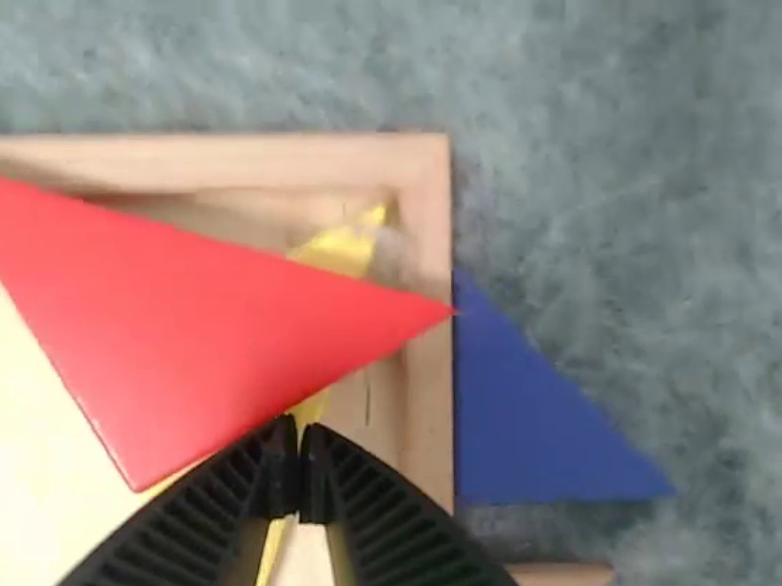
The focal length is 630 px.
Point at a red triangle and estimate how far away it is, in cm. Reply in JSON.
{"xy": [182, 337], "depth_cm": 11.6}
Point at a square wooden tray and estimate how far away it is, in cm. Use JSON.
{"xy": [0, 486], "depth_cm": 13.3}
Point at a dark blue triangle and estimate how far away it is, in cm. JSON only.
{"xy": [533, 440], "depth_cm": 13.2}
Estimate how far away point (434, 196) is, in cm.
12.7
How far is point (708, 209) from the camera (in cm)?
13.6
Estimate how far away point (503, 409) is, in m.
0.13
